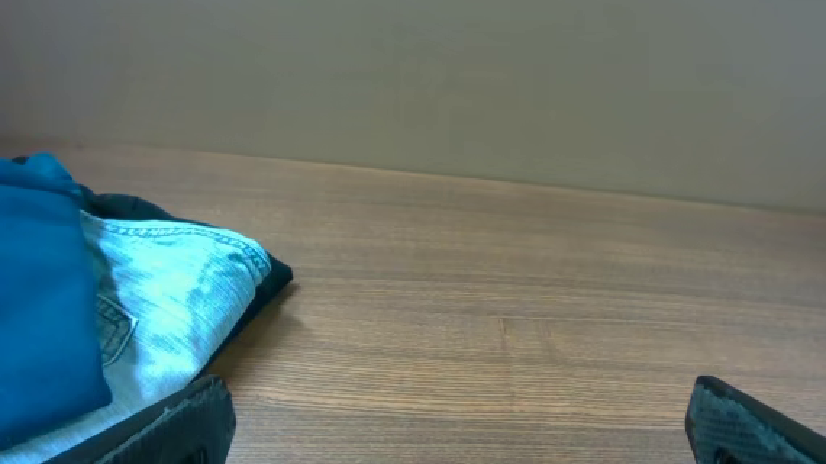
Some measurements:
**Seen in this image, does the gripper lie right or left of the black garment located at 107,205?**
right

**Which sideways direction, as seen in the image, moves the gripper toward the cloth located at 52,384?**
left

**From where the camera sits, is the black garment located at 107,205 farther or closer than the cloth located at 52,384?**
farther

